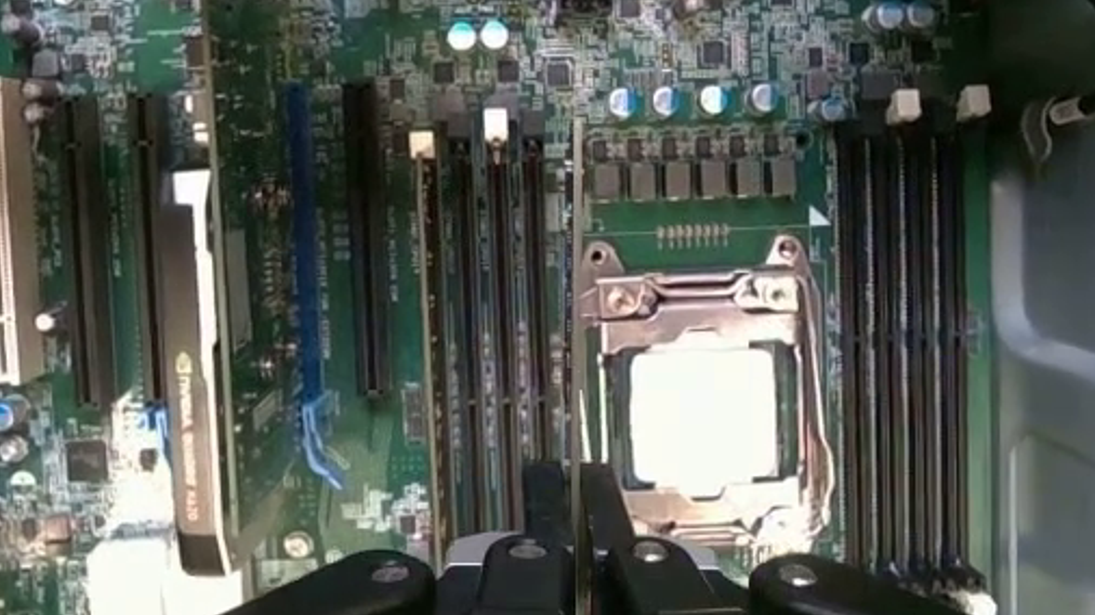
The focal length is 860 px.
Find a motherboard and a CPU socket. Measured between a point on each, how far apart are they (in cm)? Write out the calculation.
Motherboard: pixel (325, 237), depth ~ 25.1 cm
CPU socket: pixel (710, 432), depth ~ 24.9 cm
Offset across the image ~ 12.7 cm
Depth offset = 25.1 - 24.9 = 0.2 cm
Straight-line distance = sqrt(offset across the image**2 + depth offset**2) = sqrt(12.7**2 + 0.2**2) = 12.7 cm
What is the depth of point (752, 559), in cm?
25.5
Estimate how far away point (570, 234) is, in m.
0.252
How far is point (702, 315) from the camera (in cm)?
25.0
